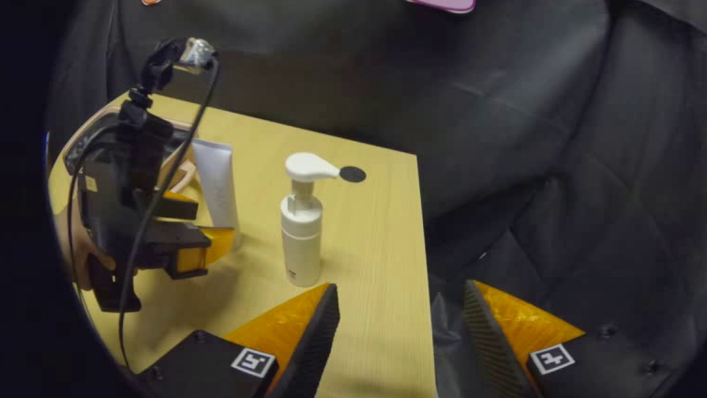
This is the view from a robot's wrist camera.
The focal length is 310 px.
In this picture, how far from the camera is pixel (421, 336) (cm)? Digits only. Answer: 35.3
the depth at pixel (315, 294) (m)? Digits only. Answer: 0.142
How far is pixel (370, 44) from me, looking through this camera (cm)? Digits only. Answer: 53.9
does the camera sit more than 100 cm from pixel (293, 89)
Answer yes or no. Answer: No.
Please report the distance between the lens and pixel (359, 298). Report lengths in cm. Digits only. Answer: 39.0
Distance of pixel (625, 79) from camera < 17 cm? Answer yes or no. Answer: No.
